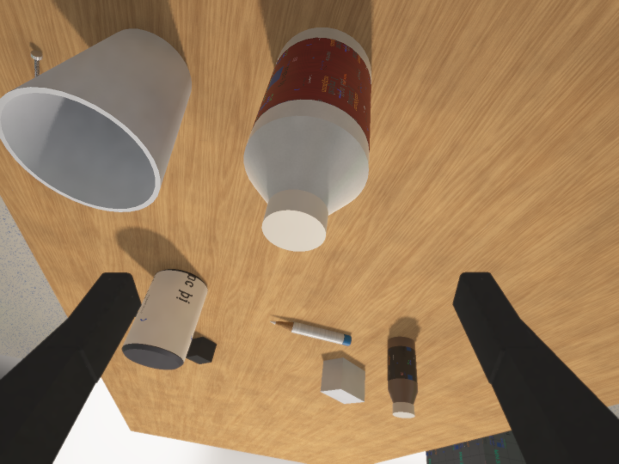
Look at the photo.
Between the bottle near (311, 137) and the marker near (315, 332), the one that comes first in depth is the bottle.
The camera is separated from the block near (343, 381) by 63.7 cm.
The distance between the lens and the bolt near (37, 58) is 26.9 cm.
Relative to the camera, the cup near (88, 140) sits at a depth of 25.6 cm.
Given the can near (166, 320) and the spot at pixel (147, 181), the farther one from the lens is the can near (166, 320).
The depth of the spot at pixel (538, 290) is 42.8 cm.
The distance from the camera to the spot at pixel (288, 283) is 48.5 cm.
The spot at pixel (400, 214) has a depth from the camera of 35.8 cm.
